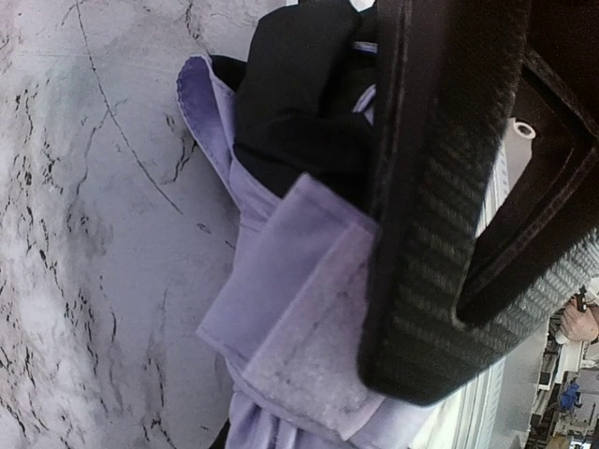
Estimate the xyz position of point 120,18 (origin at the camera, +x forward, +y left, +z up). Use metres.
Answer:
(0.069, 0.056, 0.064)

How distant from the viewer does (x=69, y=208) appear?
0.210ft

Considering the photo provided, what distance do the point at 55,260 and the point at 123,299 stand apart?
21 millimetres

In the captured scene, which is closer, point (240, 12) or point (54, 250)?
point (54, 250)

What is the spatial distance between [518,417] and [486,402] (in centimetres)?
29.1

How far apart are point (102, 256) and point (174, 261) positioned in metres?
0.02

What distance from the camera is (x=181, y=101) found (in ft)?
0.25

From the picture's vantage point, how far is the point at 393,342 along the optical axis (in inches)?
1.38

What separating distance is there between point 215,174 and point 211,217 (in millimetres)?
13

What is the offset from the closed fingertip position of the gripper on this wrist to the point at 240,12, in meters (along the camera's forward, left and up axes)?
(0.002, 0.025, 0.133)

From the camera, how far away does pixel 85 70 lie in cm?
6.5

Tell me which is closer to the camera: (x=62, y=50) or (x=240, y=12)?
(x=62, y=50)

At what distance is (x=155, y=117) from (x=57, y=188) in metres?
0.03

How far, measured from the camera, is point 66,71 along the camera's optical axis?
0.201ft

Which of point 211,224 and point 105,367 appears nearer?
point 105,367

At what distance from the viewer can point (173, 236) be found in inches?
3.22

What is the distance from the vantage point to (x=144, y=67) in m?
0.08

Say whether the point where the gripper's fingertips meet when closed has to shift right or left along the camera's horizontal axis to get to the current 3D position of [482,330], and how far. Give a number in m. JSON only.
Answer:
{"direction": "right", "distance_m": 0.022}

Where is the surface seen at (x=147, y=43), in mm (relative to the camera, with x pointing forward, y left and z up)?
(75, 48, 56)

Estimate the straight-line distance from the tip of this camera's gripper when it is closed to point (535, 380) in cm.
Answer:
66.0

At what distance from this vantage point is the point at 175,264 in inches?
3.23

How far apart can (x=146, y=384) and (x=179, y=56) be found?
0.10m

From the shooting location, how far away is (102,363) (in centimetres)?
6.7

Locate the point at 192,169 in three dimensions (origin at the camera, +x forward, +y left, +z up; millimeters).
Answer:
(86, 33, 18)

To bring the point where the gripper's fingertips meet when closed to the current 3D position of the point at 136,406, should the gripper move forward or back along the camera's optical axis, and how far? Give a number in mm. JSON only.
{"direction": "back", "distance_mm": 22}
